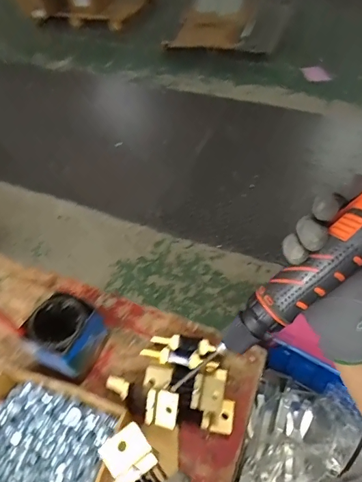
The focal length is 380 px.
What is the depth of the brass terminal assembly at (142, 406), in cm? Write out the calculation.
Endpoints: (106, 387), (178, 403)
Real span ≈ 11.1 cm
Apparent span = √((178 − 106)² + (403 − 387)²) = 74 px
Depth = focal length × real span / apparent span = 380 × 11.1 / 74 = 57.0 cm
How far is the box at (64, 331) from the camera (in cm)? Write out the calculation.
Endpoints: (29, 315), (100, 352)
Real span ≈ 13.1 cm
Apparent span = √((100 − 29)² + (352 − 315)²) = 80 px
Depth = focal length × real span / apparent span = 380 × 13.1 / 80 = 62.2 cm
